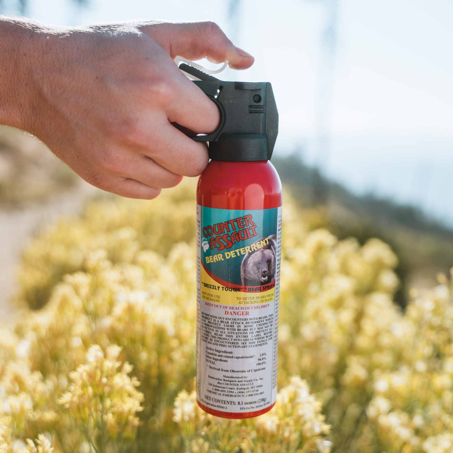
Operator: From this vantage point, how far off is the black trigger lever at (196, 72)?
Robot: 0.386 m
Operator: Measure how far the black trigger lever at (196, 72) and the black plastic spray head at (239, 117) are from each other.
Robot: 0.040 m
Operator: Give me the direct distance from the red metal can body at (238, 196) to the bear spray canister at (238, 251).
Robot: 0.034 m
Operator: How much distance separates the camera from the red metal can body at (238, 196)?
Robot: 0.375 m
